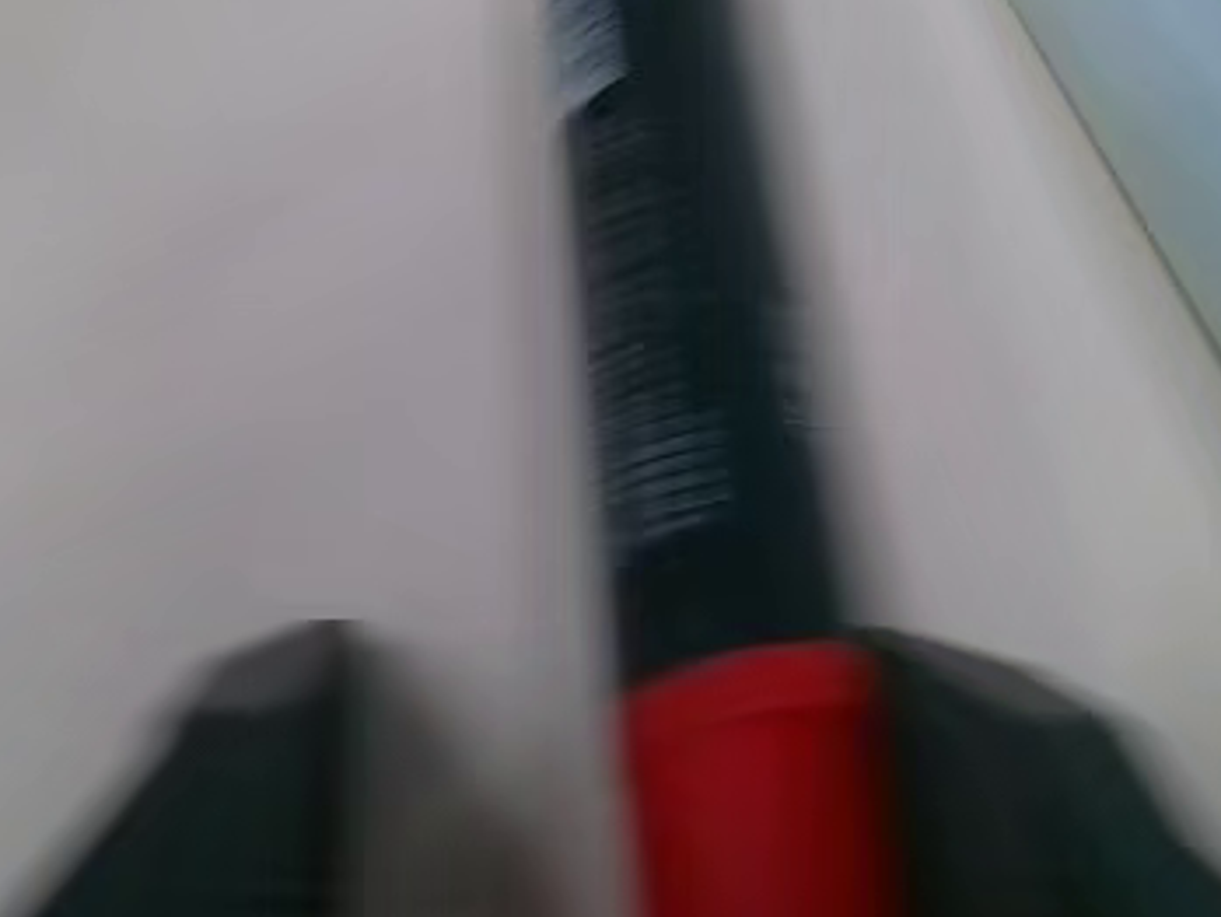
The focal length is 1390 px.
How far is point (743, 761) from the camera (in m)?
0.084
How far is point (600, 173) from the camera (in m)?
0.107
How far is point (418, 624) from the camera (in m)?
0.106
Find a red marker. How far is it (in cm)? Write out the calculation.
Pixel: (750, 715)
Edge pixels: (610, 551), (825, 525)
Size in pixels = √((825 - 610)² + (551 - 525)²) = 217 px
Real size ≈ 1.4 cm
Distance from the camera = focal length · real size / size in pixels = 1390 · 1.4 / 217 = 9.0 cm
